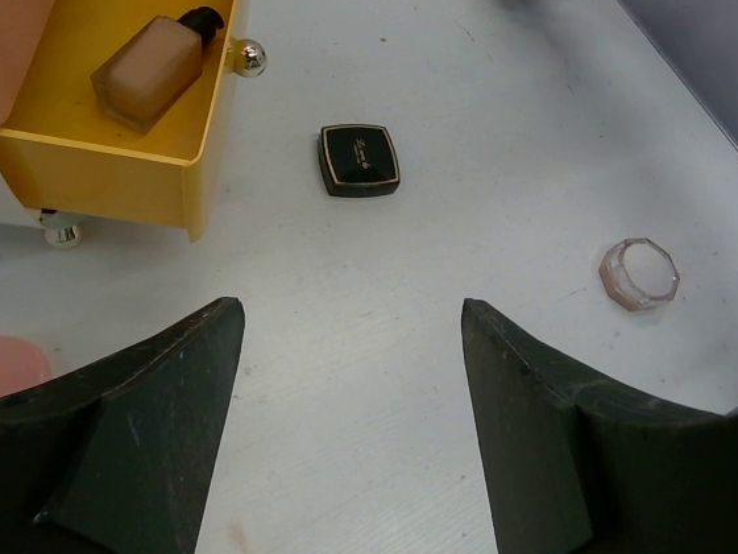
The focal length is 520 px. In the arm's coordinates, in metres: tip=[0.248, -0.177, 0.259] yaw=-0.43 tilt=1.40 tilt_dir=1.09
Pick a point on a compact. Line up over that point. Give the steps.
Compact: pixel (359, 161)
Where the gripper would land: (259, 441)
Offset right in the image ≈ 0.057 m
Offset up in the image ≈ 0.232 m
Image right, in the arm's axes = (cos(yaw), sin(yaw)) = (cos(-0.43), sin(-0.43)) = (0.909, -0.417)
Image up, in the arm's axes = (-sin(yaw), cos(yaw)) = (0.417, 0.909)
Move = offset right * image right + offset up * image up = 0.057 * (0.909, -0.417) + 0.232 * (0.417, 0.909) = (0.149, 0.187) m
Target = tip + move = (0.248, -0.177) + (0.149, 0.187) = (0.397, 0.010) m
Length of the move = sqrt(0.149^2 + 0.187^2) = 0.239 m
Lined up before moving (within 0.02 m)? 0.239 >= 0.02, so no
